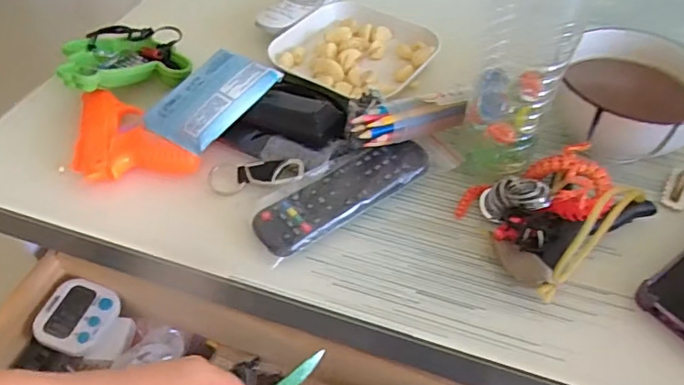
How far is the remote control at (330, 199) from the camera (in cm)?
41.0
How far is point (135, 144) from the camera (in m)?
0.445
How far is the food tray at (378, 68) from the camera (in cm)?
54.5
